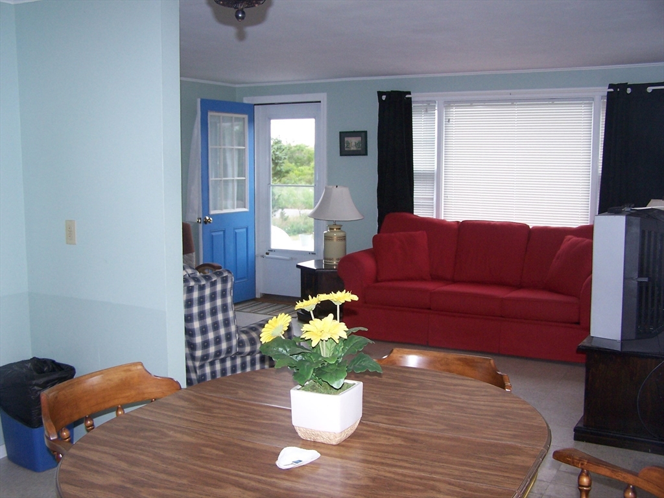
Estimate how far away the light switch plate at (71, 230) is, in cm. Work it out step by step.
Opposite edges: (70, 219), (70, 244)
True span ≈ 11.8 cm
Span in pixels = 244 - 219 = 25 px
Focal length ≈ 730 px
Depth = focal length · true span / span in pixels = 730 · 11.8 / 25 = 344.6 cm
